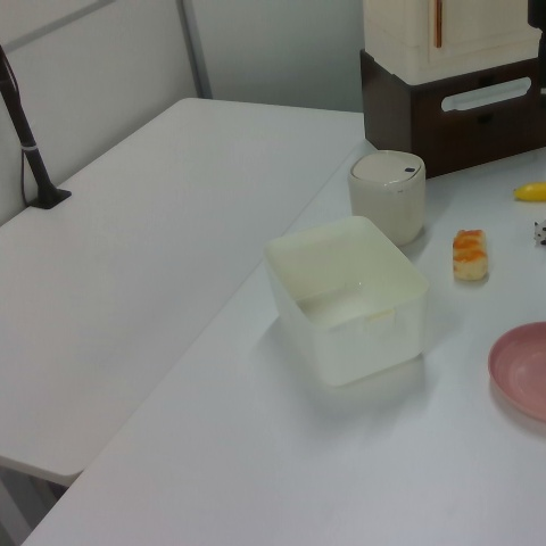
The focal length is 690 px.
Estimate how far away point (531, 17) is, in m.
1.012
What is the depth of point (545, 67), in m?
1.004
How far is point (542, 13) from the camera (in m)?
0.994
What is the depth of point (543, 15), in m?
0.994
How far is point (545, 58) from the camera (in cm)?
99.8
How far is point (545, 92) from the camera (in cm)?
104.4
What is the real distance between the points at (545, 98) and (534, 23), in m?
0.110
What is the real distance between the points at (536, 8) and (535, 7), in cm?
0.3
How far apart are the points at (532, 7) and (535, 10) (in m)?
0.006
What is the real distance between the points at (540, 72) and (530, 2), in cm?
10.0
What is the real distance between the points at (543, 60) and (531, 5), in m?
0.083
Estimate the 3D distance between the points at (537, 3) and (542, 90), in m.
0.125
